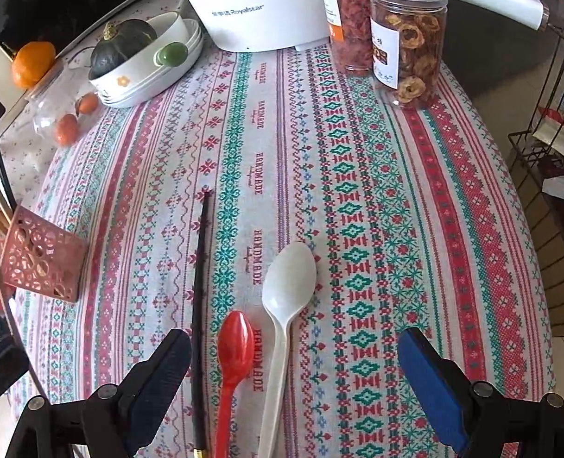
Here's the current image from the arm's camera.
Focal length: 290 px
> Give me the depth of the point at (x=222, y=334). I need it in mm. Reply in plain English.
The point at (x=222, y=334) sits 170 millimeters from the camera.
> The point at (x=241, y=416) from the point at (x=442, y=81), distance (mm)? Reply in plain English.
The point at (x=442, y=81) lies at a distance from the point at (x=241, y=416) of about 332 millimeters.
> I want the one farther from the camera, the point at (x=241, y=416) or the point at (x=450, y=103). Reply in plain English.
Depth comparison of the point at (x=241, y=416) and the point at (x=450, y=103): the farther is the point at (x=450, y=103).
